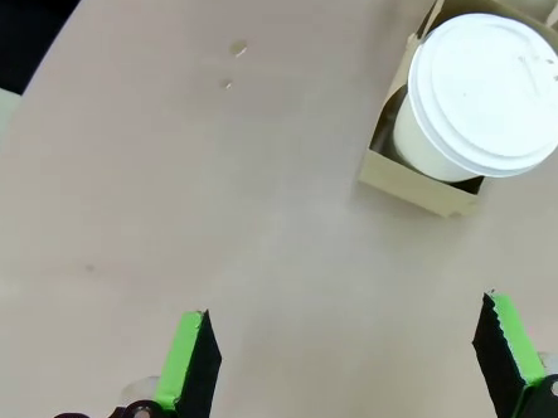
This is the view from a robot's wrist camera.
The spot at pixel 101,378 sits 378 millimeters from the camera.
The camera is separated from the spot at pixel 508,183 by 369 millimeters.
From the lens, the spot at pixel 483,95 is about 211 millimeters away.
